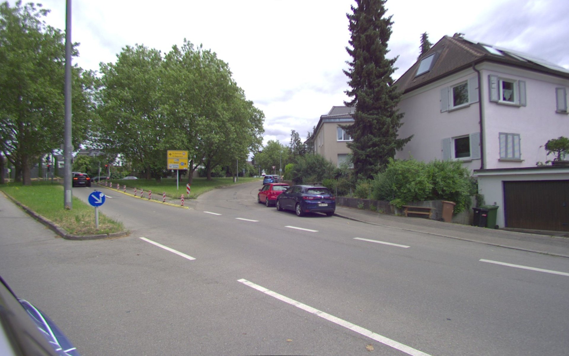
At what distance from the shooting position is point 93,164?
76.6 meters

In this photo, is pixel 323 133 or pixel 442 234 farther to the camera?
pixel 323 133

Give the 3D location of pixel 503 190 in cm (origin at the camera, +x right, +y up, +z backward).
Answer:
(1030, -62, -1362)

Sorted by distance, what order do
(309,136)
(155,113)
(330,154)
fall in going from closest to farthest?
(330,154), (155,113), (309,136)

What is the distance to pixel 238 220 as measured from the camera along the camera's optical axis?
12.1m

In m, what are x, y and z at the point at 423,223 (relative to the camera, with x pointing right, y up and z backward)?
(5.40, -1.71, -11.17)

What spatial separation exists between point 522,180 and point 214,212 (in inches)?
568

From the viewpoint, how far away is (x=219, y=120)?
1468 inches

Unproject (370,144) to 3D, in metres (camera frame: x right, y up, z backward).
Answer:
(5.36, 1.86, -17.57)

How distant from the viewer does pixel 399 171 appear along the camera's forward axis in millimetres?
13634

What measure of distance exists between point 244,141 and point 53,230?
3386 cm

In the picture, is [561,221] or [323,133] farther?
[323,133]

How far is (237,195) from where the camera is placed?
101 feet

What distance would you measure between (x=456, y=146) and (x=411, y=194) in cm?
584

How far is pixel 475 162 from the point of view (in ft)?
49.4

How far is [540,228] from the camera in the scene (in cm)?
1271

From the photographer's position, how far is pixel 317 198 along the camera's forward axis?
13403 mm

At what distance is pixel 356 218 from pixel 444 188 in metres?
4.03

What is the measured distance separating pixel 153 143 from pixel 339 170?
73.5 ft

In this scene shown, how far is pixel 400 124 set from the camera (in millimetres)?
18288

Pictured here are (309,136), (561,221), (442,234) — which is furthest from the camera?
(309,136)

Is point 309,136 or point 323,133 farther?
point 309,136

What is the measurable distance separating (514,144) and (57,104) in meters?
38.5
